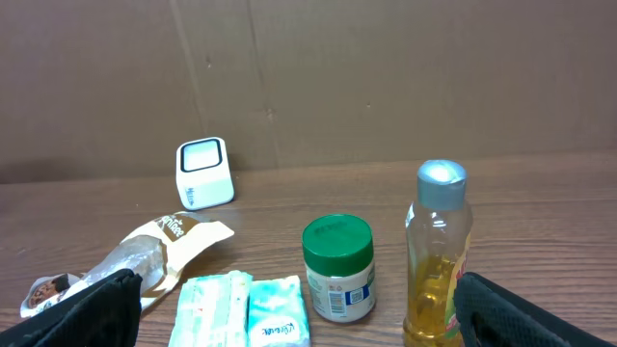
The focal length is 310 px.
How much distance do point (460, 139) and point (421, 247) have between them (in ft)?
1.42

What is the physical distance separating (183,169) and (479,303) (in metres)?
0.52

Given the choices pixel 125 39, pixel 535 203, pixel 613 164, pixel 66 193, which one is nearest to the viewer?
pixel 535 203

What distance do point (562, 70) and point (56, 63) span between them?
3.115ft

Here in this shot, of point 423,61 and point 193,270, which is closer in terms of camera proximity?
point 193,270

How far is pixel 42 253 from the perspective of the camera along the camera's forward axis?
0.47 metres

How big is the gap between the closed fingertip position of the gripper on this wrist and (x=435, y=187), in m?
0.13

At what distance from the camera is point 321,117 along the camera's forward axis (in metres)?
0.60

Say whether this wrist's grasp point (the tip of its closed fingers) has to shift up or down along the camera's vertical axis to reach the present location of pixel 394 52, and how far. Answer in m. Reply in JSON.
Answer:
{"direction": "up", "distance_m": 0.236}

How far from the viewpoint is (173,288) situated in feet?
1.21

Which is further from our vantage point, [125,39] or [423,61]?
[125,39]

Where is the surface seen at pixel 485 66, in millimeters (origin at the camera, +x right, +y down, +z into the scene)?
(294, -174, 508)

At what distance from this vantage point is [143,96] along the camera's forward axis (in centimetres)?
64.8

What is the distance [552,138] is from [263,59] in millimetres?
528

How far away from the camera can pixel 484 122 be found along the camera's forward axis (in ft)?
1.79

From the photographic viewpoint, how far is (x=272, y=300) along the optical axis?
0.29 m

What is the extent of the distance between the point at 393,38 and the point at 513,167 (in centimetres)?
29.7

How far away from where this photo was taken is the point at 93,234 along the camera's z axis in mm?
509

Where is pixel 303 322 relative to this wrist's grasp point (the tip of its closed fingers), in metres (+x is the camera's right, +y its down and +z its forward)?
(-0.002, 0.095, 0.175)

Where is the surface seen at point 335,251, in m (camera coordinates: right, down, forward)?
(0.024, 0.066, 0.263)

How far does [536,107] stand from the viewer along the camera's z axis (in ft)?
1.71

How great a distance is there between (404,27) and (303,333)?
1.547 feet

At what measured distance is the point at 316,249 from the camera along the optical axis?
26.9 centimetres

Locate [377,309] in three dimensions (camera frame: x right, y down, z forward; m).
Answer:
(0.070, 0.135, 0.304)

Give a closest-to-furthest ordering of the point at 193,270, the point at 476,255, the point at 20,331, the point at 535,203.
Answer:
1. the point at 20,331
2. the point at 476,255
3. the point at 193,270
4. the point at 535,203

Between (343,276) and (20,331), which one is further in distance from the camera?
(343,276)

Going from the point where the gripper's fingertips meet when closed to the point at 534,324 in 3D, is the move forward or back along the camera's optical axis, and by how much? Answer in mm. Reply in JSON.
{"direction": "back", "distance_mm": 30}
